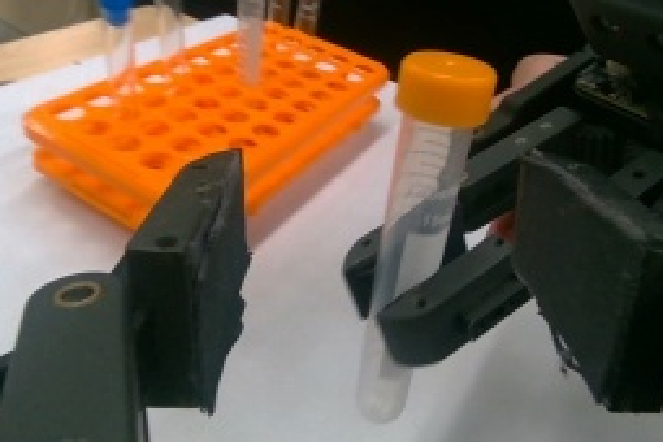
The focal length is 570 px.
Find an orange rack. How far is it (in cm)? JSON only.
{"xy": [115, 133], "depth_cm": 30.6}
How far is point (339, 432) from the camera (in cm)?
23.9
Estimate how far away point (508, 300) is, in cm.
14.7
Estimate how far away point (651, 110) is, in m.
0.160
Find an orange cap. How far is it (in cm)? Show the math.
Pixel: (445, 81)
Endpoints: (400, 77), (491, 100)
Span in pixels = √((491 − 400)² + (100 − 77)²) = 94 px
True span ≈ 2.0 cm
Distance from the camera = focal length × true span ÷ span in pixels = 570 × 2.0 ÷ 94 = 12.1 cm
